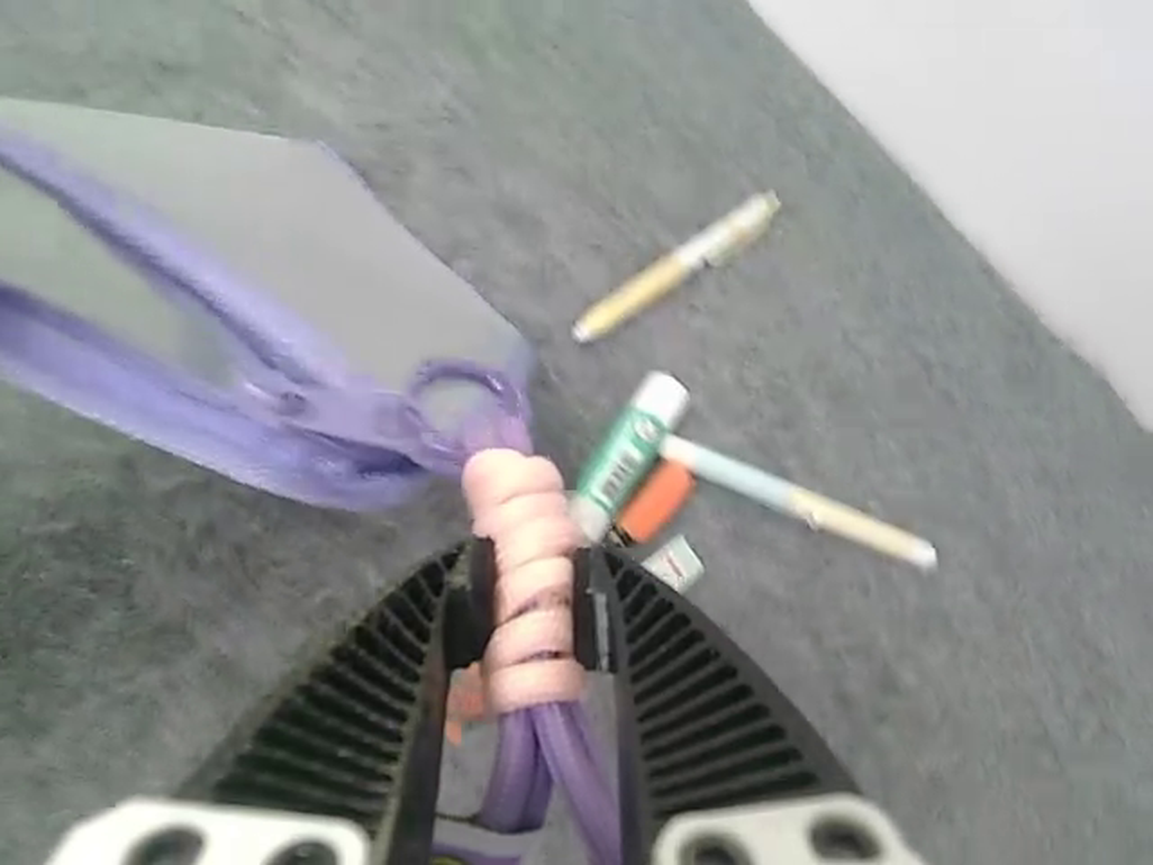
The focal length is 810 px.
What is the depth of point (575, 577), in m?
0.125
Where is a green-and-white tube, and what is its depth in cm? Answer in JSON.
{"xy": [624, 462], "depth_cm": 32.5}
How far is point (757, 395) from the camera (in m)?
0.380
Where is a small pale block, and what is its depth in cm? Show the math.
Position in the image: (674, 564)
Opposite edges: (660, 548), (689, 586)
Size in the image = sqrt((689 - 660)^2 + (586 - 548)^2) = 48 px
True size: about 1.9 cm
Distance = focal length * true size / size in the image = 810 * 1.9 / 48 = 32.1 cm
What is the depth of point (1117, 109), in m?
0.381
